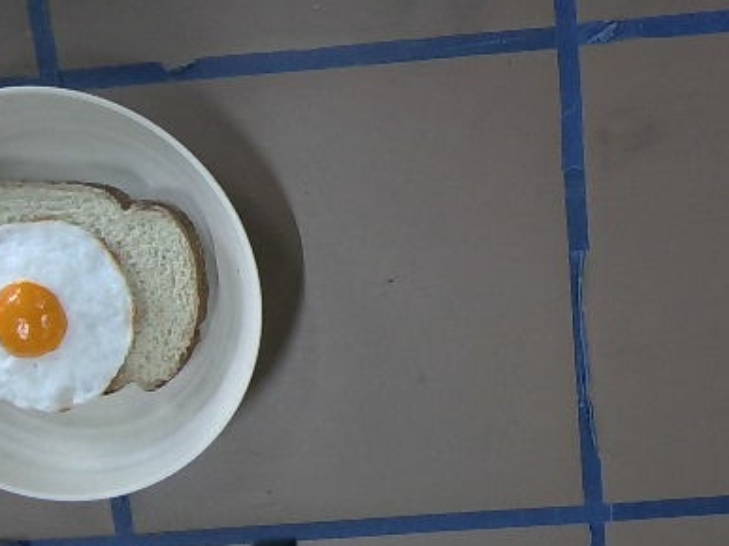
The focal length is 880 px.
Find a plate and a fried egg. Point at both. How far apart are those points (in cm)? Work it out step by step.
Plate: pixel (108, 447), depth ≈ 43.7 cm
Fried egg: pixel (32, 296), depth ≈ 40.2 cm
Gap across the image ≈ 8.0 cm
Depth gap = 43.7 − 40.2 = 3.5 cm
Straight-line distance = √(gap across the image² + depth gap²) = √(8.0² + 3.5²) = 8.7 cm
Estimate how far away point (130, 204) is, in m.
0.41
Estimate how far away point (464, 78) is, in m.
0.41
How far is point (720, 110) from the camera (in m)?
0.41
